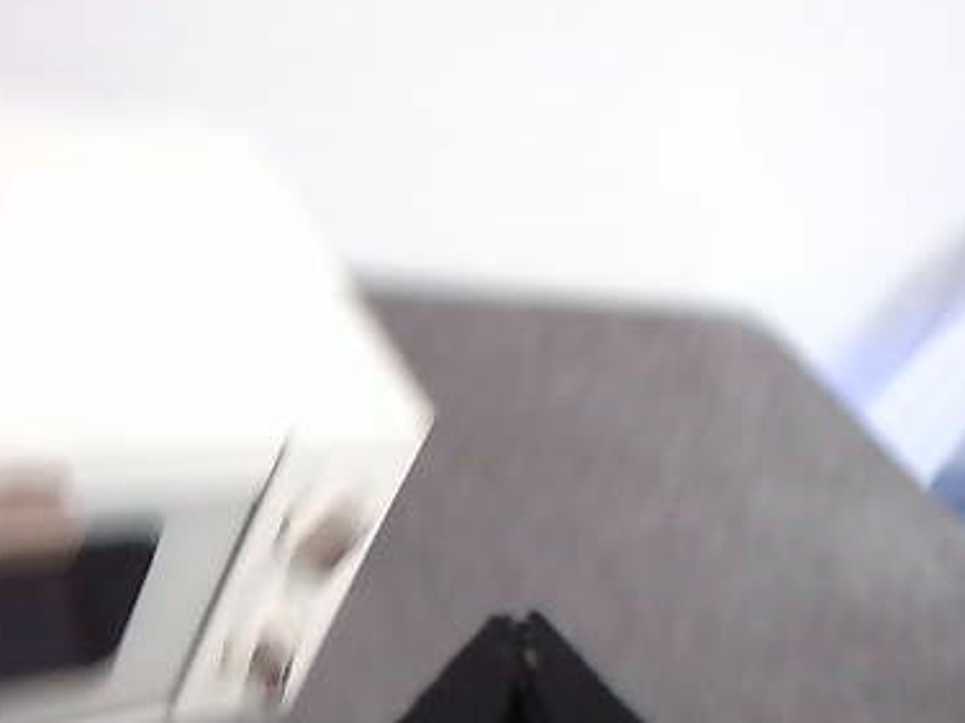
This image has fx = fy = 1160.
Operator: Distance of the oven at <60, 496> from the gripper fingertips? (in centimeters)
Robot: 30.0 centimeters.
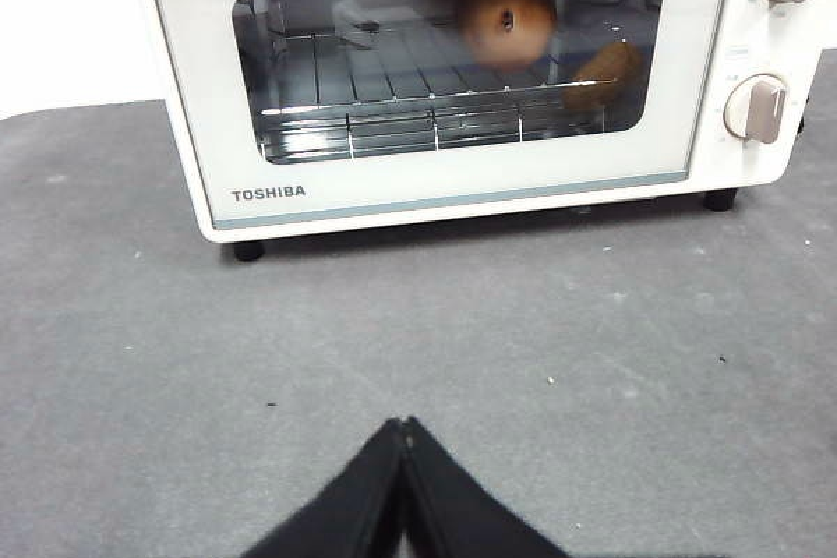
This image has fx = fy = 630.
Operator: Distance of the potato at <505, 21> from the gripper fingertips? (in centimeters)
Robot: 29.1 centimeters.
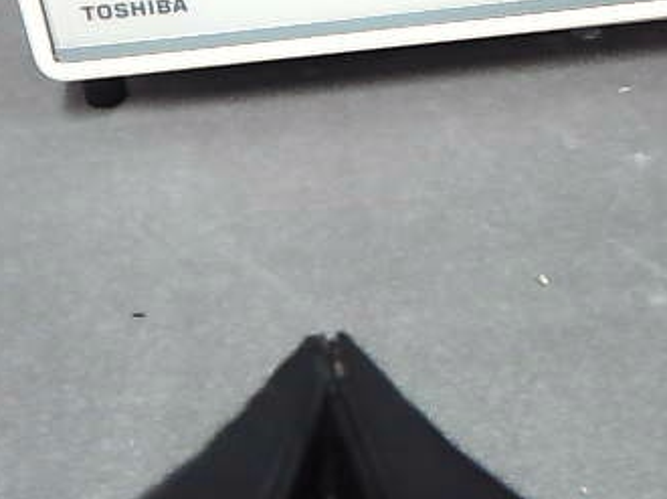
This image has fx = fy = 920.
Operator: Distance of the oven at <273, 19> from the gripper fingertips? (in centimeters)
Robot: 27.5 centimeters.
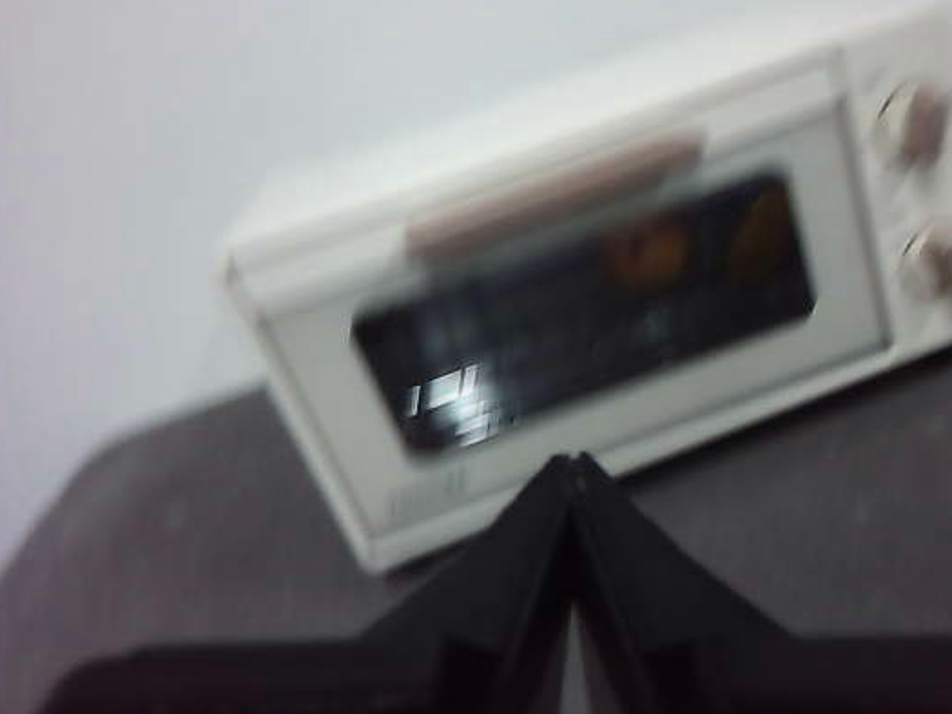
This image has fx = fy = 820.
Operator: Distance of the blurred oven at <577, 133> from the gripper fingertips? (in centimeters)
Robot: 26.2 centimeters.
